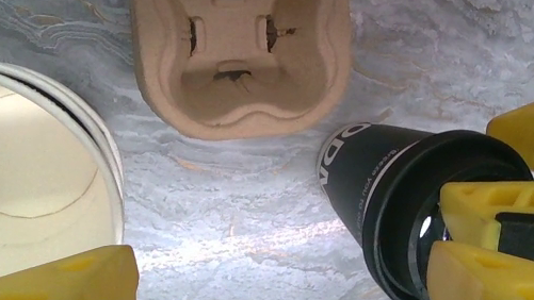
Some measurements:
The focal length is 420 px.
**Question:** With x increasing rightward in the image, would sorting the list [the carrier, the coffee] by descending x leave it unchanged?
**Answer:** no

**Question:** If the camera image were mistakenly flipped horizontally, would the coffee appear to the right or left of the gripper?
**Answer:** left

